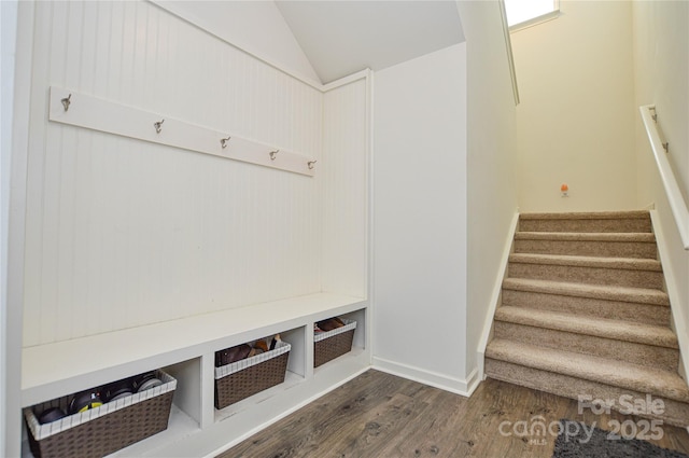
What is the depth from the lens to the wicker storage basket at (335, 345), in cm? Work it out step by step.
Edges: (356, 321), (314, 367)
Real span parallel to the image plane ≈ 38.9 cm
Span in pixels = sqrt((356 - 314)^2 + (367 - 321)^2) = 62 px
Focal length ≈ 340 px
Depth = focal length * real span / span in pixels = 340 * 38.9 / 62 = 213.3 cm
